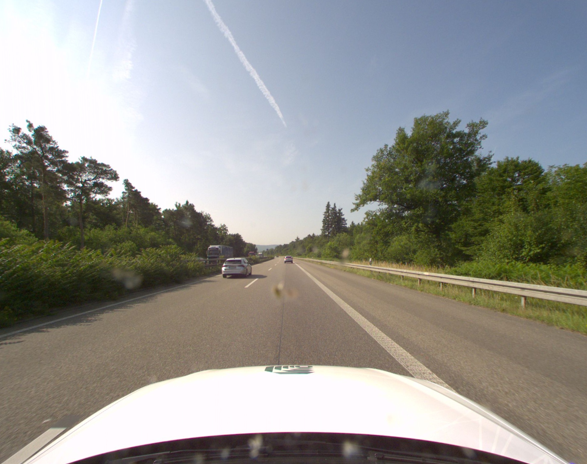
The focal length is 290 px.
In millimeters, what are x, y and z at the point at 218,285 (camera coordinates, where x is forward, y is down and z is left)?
(15752, 2933, 4138)

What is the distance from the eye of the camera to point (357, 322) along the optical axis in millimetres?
6595

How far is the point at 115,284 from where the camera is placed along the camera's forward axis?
421 inches

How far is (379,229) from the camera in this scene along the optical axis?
34202 mm

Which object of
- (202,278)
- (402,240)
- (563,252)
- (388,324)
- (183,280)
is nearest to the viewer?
(388,324)

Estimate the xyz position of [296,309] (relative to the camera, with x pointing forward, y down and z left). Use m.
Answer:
(8.38, 2.24, -0.07)

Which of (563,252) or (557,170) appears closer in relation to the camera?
(563,252)

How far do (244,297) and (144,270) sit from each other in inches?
221

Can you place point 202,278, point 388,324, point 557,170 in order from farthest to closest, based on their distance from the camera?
point 557,170 > point 202,278 > point 388,324

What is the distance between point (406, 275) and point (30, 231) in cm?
6127

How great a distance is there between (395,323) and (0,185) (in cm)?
6854

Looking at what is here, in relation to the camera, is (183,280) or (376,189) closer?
(183,280)

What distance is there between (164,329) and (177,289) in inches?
325

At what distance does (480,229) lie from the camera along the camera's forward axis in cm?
2292

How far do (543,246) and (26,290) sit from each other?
1700 centimetres

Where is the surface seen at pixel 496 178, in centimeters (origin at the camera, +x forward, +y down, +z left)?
(2235, -376, -1484)

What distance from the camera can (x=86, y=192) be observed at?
45.9 m

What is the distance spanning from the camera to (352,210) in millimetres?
37767

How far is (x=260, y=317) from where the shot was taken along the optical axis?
23.6ft

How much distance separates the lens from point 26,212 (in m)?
47.8

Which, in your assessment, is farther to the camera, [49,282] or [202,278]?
[202,278]

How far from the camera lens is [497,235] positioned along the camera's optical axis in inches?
540

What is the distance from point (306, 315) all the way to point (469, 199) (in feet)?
95.0
